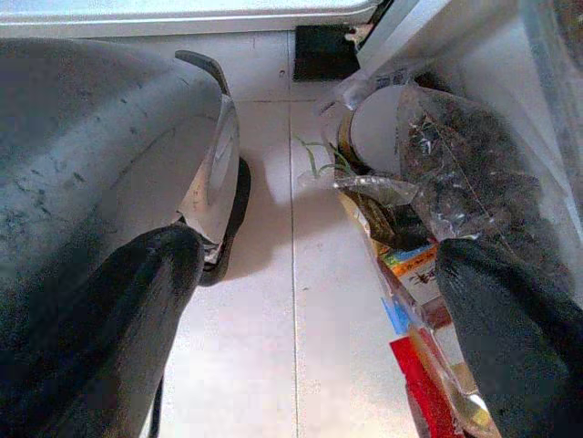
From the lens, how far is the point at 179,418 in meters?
0.57

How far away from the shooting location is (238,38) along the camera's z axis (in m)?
0.55

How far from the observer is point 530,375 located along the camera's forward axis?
6.7 centimetres

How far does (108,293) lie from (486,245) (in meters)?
0.08

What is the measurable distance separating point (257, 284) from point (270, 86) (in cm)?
30.0

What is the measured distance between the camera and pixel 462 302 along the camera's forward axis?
0.09 meters

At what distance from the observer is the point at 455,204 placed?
268 mm

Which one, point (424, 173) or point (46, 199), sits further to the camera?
point (424, 173)

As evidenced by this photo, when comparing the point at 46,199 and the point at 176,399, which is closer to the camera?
the point at 46,199

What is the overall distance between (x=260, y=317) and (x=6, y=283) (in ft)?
1.71

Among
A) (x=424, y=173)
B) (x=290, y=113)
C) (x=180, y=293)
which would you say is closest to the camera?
(x=180, y=293)

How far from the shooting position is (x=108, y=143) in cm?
9.3

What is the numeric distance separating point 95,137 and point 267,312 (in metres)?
0.51

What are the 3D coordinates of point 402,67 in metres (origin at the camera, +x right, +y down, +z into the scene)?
(0.117, -0.156, 0.394)

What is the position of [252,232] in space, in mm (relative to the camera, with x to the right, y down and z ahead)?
(-61, 27, 570)

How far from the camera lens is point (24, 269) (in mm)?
68

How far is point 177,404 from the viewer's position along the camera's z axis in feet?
1.87

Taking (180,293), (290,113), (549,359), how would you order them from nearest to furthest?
(549,359) → (180,293) → (290,113)

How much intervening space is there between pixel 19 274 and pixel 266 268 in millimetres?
506

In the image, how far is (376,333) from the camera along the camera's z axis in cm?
56.6

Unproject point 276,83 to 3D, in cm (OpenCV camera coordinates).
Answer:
(-2.4, -19.6, 55.2)
